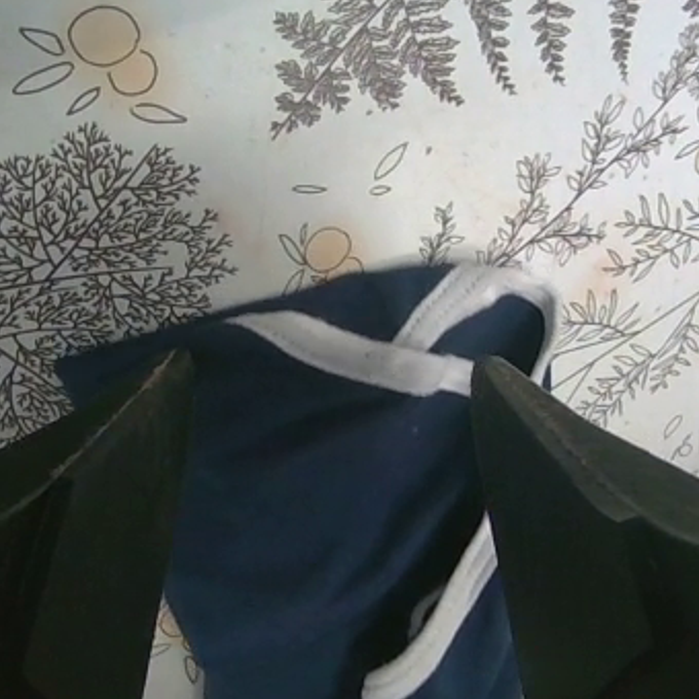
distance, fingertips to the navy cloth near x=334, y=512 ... 1.9 inches.
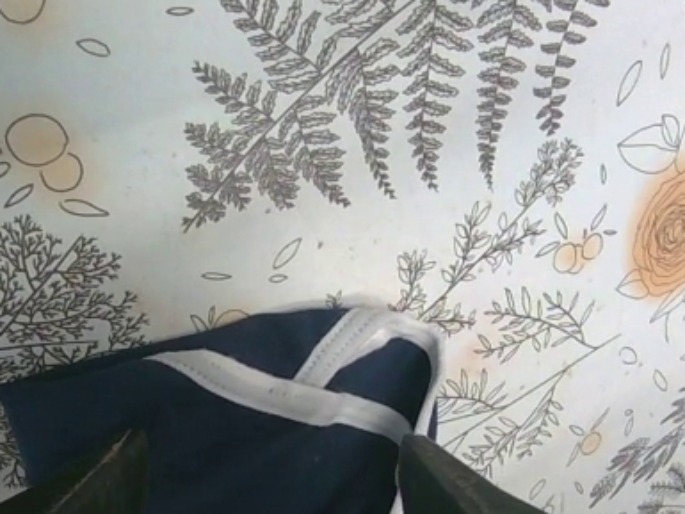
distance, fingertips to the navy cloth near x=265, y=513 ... 1.3 inches.
